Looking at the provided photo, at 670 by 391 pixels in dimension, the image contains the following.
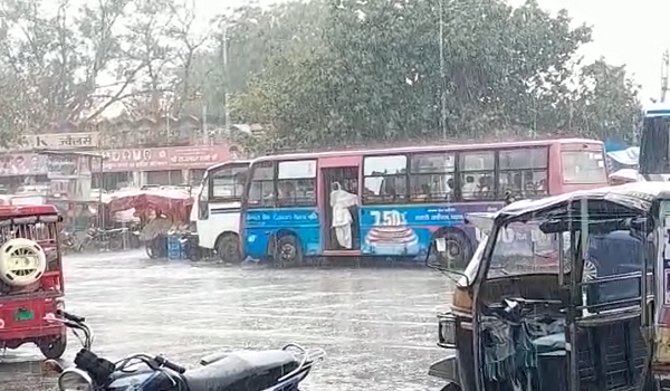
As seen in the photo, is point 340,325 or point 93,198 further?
point 93,198

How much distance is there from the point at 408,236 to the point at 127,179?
23.8 m

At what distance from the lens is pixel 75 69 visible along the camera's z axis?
4931 centimetres

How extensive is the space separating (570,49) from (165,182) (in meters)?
18.6

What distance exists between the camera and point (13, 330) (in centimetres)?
1062

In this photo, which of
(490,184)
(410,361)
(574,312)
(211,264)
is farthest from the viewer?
(211,264)

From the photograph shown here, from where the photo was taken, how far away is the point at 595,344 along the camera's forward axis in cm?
596

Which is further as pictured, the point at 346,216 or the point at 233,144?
the point at 233,144

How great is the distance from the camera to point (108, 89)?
5134 cm

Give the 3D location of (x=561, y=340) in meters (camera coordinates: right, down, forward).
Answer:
(1.28, 0.82, 5.95)

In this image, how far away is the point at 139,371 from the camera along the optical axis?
4.76m

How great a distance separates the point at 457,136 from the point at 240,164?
24.2 ft

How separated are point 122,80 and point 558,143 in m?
33.7

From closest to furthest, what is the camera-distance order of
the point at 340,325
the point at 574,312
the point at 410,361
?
the point at 574,312
the point at 410,361
the point at 340,325

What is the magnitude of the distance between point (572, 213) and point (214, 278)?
1640 centimetres

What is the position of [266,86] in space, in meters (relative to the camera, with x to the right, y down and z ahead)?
(-2.22, -3.52, 33.91)

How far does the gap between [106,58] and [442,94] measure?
25.0 meters

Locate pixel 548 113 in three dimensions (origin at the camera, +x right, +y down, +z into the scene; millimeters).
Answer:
(6368, -2444, 31203)

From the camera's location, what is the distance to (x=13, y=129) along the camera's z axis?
3809 centimetres

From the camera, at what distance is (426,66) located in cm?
2962

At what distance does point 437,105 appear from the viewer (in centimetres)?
3011

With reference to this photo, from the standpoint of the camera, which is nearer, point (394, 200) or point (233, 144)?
point (394, 200)

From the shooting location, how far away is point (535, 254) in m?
6.34
